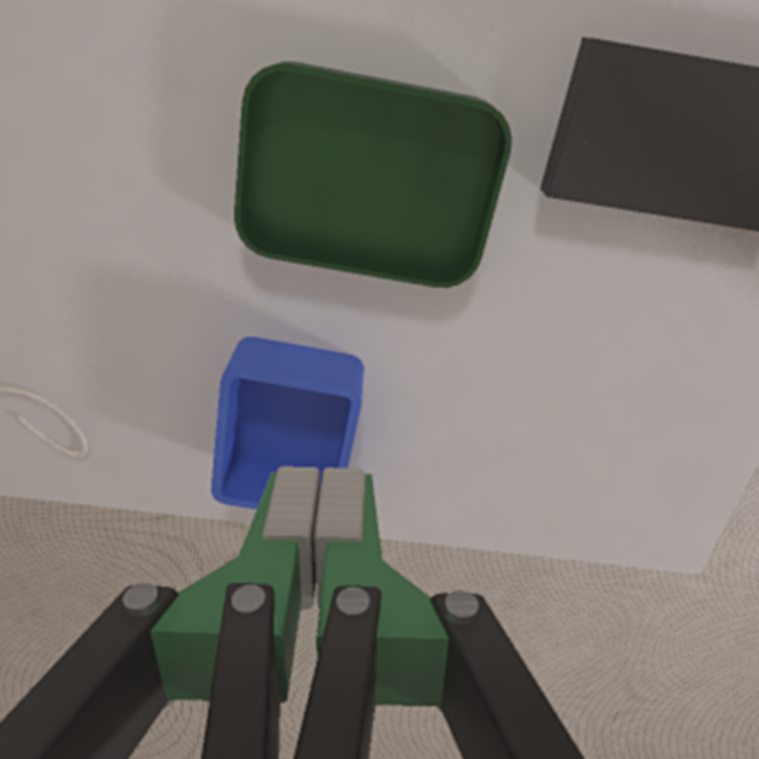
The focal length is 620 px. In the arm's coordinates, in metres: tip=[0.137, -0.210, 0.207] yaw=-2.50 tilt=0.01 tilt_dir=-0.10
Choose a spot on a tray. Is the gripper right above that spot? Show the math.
Tray: pixel (367, 173)
Going straight down, the gripper lands at: (369, 179)
Gap right in the picture: about -0.001 m
Gap up in the picture: about 0.004 m
Picture right, in the arm's axes = (cos(yaw), sin(yaw)) = (cos(-2.50), sin(-2.50)) = (-0.801, -0.598)
Picture up, in the arm's axes = (-sin(yaw), cos(yaw)) = (0.598, -0.801)
Move = gap right * picture right + gap up * picture up = -0.001 * (-0.801, -0.598) + 0.004 * (0.598, -0.801) = (0.003, -0.003) m
Target = tip + move = (0.137, -0.210) + (0.003, -0.003) = (0.140, -0.213) m
Distance to move = sqrt(0.003^2 + (-0.003)^2) = 0.004 m
Lined up (within 0.02 m)? 0.004 < 0.02, so yes
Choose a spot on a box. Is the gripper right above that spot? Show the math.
Box: pixel (688, 135)
Going straight down, the gripper lands at: (369, 179)
Gap right in the picture: about 0.171 m
Gap up in the picture: about 0.032 m
Picture right, in the arm's axes = (cos(yaw), sin(yaw)) = (cos(-2.50), sin(-2.50)) = (-0.801, -0.598)
Picture up, in the arm's axes = (-sin(yaw), cos(yaw)) = (0.598, -0.801)
Move = gap right * picture right + gap up * picture up = 0.171 * (-0.801, -0.598) + 0.032 * (0.598, -0.801) = (-0.118, -0.128) m
Target = tip + move = (0.137, -0.210) + (-0.118, -0.128) = (0.019, -0.338) m
Distance to move = sqrt((-0.118)^2 + (-0.128)^2) = 0.174 m
Lined up (within 0.02 m)? 0.174 >= 0.02, so no
